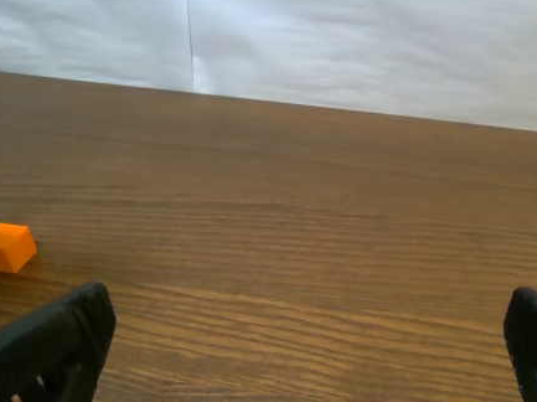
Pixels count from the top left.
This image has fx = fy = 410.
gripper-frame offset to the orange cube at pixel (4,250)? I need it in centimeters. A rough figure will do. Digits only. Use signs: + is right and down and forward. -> (-23, 11, 16)
